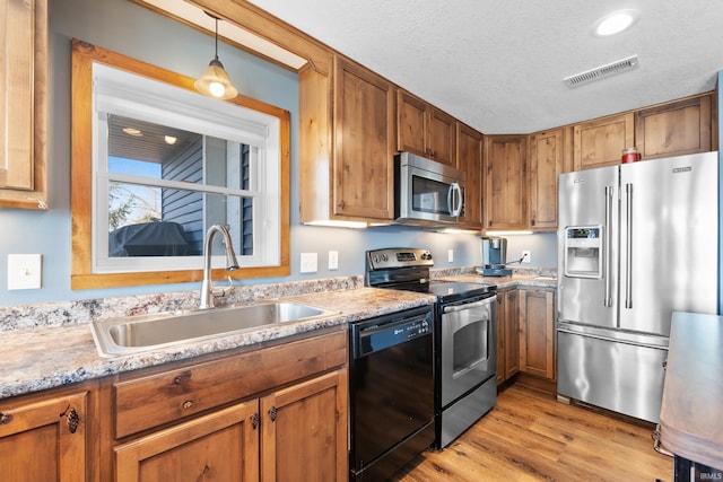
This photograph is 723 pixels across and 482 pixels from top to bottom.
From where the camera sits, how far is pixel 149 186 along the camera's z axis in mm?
1563

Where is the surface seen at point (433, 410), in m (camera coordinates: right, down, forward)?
(0.42, 1.00, 1.90)

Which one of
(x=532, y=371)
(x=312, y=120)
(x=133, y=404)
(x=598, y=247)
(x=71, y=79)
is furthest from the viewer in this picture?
(x=532, y=371)

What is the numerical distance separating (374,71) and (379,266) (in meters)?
1.31

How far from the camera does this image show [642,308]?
2.18m

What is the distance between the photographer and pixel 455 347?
2.03m

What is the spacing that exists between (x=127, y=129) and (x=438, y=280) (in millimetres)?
2400

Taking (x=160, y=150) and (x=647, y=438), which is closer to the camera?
(x=160, y=150)

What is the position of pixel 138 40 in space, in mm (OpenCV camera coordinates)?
(-992, -894, 1437)

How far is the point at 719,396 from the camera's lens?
72cm

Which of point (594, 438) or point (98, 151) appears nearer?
point (98, 151)

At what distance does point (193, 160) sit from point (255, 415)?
51.5 inches

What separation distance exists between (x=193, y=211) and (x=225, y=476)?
121cm

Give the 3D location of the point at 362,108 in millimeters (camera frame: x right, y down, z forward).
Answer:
(4, -825, 2018)

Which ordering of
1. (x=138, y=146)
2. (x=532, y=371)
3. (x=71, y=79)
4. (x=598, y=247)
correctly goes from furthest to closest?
1. (x=532, y=371)
2. (x=598, y=247)
3. (x=138, y=146)
4. (x=71, y=79)

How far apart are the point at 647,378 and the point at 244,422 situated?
2.58 m

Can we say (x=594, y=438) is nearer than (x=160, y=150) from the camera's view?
No

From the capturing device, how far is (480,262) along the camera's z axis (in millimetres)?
3727

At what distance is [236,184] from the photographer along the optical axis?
6.16 ft

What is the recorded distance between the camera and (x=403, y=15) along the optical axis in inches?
61.2

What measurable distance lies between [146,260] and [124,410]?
32.2 inches

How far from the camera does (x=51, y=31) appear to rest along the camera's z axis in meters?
1.25

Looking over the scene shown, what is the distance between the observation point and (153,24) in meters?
1.48
